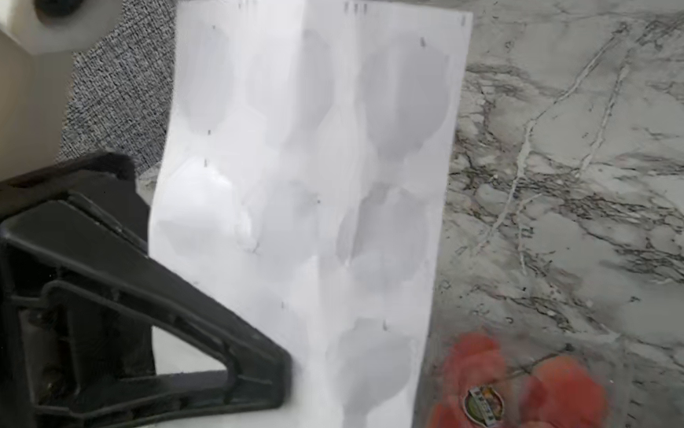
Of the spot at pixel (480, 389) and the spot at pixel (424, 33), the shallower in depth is the spot at pixel (424, 33).
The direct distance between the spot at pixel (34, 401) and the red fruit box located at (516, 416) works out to 25.6 cm.
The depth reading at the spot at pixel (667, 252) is 39.3 cm.
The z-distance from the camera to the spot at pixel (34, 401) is 13.3 cm.
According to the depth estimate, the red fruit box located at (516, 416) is 30.4 cm from the camera.
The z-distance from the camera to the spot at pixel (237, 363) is 12.3 cm.
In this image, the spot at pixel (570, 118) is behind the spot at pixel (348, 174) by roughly 40.8 cm.
